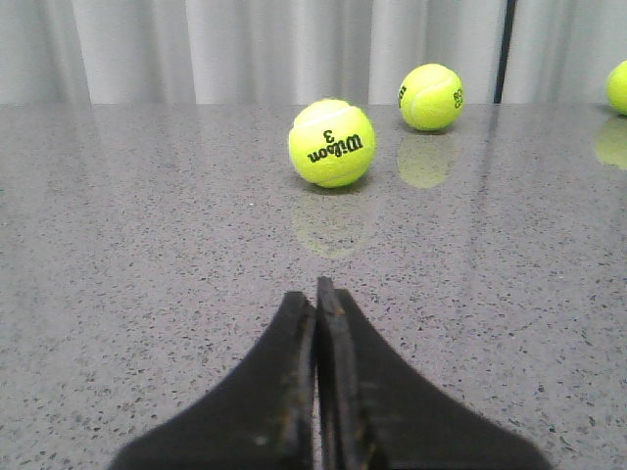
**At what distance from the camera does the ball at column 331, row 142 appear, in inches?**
About 14.4 inches.

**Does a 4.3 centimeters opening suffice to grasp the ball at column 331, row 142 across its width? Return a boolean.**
False

